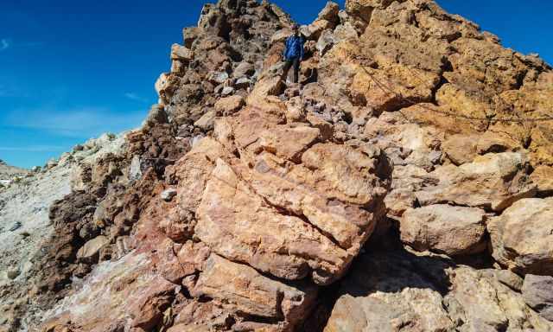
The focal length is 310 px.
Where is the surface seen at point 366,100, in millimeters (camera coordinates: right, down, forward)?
(3919, -2832, 13383)

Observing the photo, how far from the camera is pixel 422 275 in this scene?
896 cm

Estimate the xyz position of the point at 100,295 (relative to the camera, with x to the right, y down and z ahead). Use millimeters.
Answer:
(-5529, 4062, 9695)

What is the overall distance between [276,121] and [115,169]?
390 inches

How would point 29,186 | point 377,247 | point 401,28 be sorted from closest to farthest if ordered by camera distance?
point 377,247, point 401,28, point 29,186

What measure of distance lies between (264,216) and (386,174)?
12.0ft

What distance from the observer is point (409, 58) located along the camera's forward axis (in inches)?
543

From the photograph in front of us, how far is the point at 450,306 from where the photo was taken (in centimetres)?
826

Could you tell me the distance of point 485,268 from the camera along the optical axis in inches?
377

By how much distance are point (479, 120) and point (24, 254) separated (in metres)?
19.7

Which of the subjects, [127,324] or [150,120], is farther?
[150,120]

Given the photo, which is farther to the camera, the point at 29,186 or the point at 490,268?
the point at 29,186

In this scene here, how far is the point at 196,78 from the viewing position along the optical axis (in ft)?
63.8

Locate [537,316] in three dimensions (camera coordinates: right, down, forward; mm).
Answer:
(7252, 4184, 8555)

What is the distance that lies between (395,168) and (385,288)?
184 inches

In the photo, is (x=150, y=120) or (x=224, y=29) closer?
(x=150, y=120)

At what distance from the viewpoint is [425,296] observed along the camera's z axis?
8234 millimetres

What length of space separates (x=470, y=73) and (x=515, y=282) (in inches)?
359

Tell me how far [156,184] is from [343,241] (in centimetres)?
862

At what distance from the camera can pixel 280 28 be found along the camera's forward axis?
75.3 ft

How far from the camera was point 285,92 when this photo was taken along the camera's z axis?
14680 millimetres

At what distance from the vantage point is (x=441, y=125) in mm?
12172

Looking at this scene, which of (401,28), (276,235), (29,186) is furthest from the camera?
(29,186)
